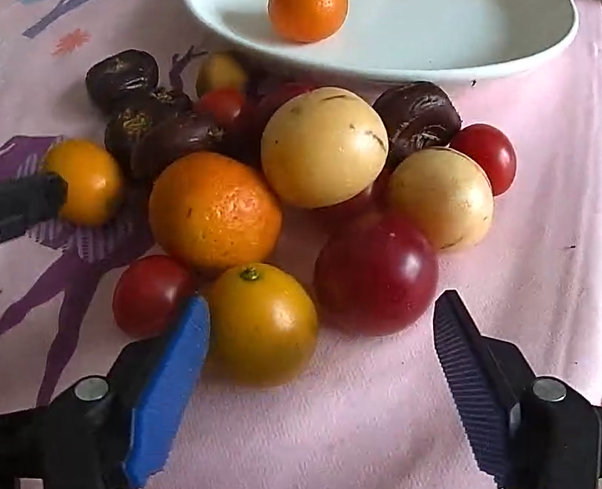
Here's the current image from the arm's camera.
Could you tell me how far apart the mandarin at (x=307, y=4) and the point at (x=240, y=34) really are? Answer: roughly 5.0 cm
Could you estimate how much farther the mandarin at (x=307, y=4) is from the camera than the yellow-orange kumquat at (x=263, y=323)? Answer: The gap is 9.5 cm.
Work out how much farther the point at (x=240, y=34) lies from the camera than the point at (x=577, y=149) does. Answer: Roughly 5.4 cm.
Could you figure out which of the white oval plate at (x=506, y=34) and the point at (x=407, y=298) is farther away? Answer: the white oval plate at (x=506, y=34)
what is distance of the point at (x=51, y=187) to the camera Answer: Roughly 14.6 cm from the viewpoint.
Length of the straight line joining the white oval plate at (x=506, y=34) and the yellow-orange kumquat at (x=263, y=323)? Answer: Around 24.4 cm.
